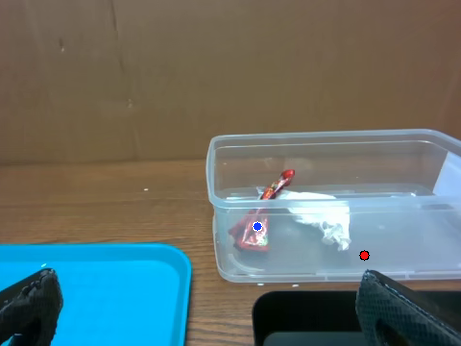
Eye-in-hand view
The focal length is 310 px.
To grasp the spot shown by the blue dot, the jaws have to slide right.
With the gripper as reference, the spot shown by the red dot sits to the right.
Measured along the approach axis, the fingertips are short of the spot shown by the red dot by 186 mm.
